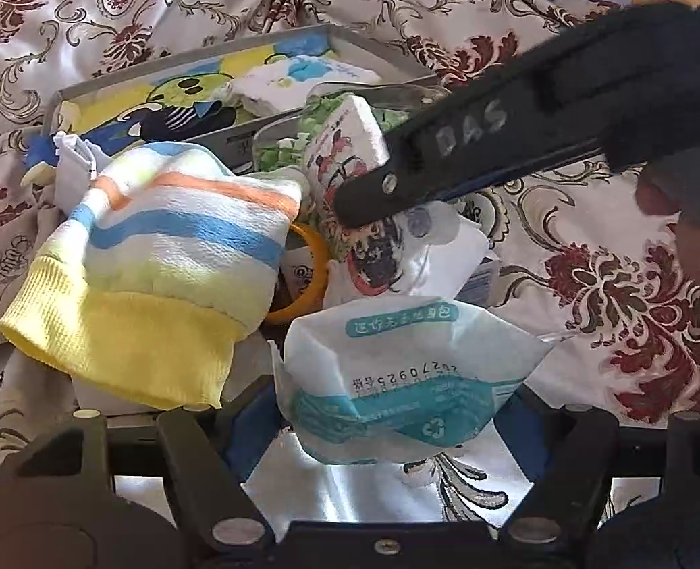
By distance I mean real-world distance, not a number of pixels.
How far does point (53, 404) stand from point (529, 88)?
236 millimetres

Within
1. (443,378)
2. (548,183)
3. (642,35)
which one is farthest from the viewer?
(548,183)

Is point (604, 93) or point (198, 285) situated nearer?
point (604, 93)

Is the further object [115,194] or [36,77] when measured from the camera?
[36,77]

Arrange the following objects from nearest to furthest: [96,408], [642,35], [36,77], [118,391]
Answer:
1. [642,35]
2. [118,391]
3. [96,408]
4. [36,77]

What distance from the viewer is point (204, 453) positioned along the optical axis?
8.5cm

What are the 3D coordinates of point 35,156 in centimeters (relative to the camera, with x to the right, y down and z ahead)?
(-27.1, -10.5, 36.2)

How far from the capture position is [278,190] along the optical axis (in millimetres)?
204

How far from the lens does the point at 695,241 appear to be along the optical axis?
10.1 cm

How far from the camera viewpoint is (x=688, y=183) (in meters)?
0.093

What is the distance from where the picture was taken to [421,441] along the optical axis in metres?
0.119

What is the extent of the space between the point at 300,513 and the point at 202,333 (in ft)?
0.248

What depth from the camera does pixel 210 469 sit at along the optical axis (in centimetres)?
7.9

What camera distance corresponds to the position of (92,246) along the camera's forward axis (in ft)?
0.637

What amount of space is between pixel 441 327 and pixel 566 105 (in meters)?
0.056

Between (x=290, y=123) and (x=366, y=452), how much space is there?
0.257 metres

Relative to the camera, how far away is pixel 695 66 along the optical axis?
7.2 centimetres

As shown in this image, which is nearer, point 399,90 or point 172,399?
point 172,399

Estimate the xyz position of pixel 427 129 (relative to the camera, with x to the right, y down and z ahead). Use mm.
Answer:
(18, -37, 116)

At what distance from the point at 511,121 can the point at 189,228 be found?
131 mm

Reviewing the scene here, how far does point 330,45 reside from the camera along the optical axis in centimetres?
58.5

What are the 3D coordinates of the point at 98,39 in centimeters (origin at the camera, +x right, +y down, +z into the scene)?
(-33.3, -31.2, 54.3)

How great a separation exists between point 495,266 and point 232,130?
221 mm
